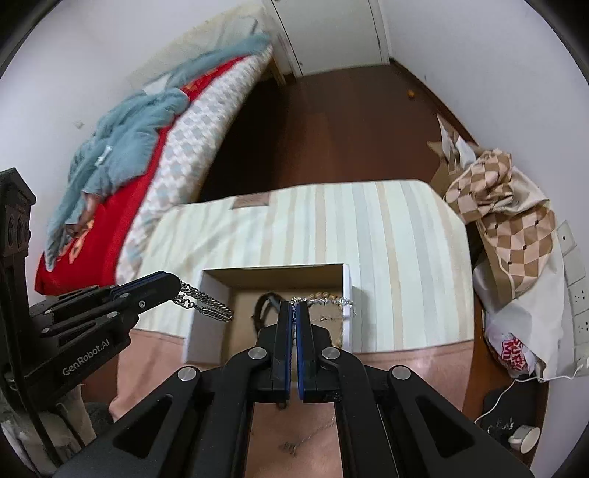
- How far off is point (429, 223) from whoever took this picture? Use a full sentence.
- Point (429, 223) lies at roughly 27.0 centimetres from the camera.
- What's the camera depth reading for point (281, 414)? Use a full sentence.
- In this image, the depth of point (281, 414) is roughly 22.5 centimetres.
- Tell me how far into the scene point (110, 145) sits, measured from the camera. Use a full sentence.
- The camera sees point (110, 145) at a depth of 65.1 centimetres.
- Point (302, 288) and point (173, 105): which one is nearer to the camera? Use a full sentence.
- Looking at point (302, 288) and point (173, 105), the camera sits closer to point (302, 288).
- Point (218, 288) and point (356, 329): which one is nearer to the camera? Use a full sentence.
- Between point (218, 288) and point (356, 329), the one that comes first in depth is point (356, 329).
- How far is point (429, 223) to point (281, 414)? Use a full sentence.
- Point (429, 223) and point (281, 414) are 31.6 centimetres apart.
